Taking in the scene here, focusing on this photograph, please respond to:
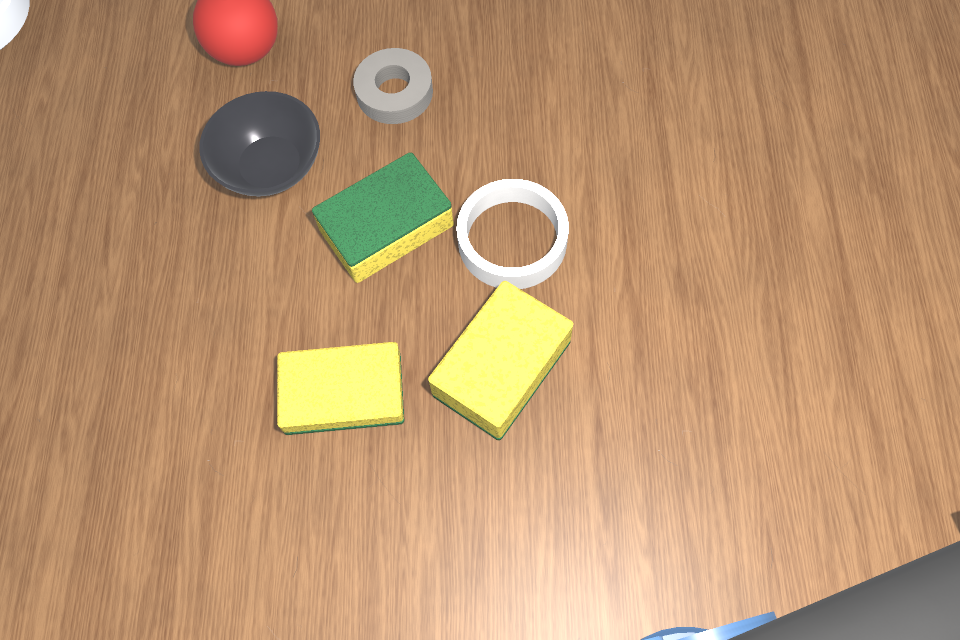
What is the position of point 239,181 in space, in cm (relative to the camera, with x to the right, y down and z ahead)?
(-21.0, -12.1, 78.1)

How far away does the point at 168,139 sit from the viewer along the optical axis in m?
0.811

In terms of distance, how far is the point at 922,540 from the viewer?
65.0cm

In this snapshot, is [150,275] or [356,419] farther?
[150,275]

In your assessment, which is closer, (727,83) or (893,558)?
(893,558)

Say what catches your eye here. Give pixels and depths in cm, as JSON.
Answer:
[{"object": "sponge", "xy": [383, 216], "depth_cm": 73.0}]

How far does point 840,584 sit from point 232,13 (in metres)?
0.675

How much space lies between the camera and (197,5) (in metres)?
0.795

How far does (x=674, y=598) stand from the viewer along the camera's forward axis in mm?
639

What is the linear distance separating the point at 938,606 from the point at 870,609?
0.030 m

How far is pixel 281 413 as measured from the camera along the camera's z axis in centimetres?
67.8

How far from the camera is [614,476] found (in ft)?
2.215

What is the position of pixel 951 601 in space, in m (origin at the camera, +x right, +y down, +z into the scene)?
(0.195, 0.116, 0.369)

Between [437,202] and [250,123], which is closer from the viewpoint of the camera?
[437,202]

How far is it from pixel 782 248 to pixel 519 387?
0.263 metres

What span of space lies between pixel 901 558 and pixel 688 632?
0.176 meters

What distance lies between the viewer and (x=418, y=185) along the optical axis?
0.741 metres

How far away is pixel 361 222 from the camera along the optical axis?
0.728 meters
